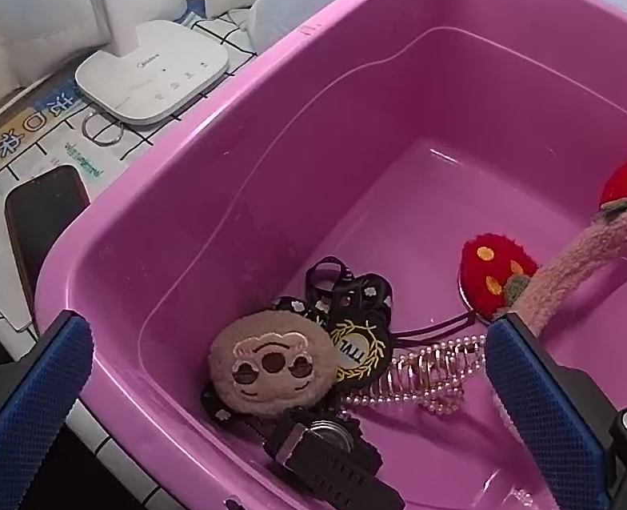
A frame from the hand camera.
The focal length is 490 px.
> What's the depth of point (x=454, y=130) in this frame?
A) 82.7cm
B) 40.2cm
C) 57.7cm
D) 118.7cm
B
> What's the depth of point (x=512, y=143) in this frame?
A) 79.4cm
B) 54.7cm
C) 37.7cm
C
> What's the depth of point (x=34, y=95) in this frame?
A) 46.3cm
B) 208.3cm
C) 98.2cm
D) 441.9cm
A
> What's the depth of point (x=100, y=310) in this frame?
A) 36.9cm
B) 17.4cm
B
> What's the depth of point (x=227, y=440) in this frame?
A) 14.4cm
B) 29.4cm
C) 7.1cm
B
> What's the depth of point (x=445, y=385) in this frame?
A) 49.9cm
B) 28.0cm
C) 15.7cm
B
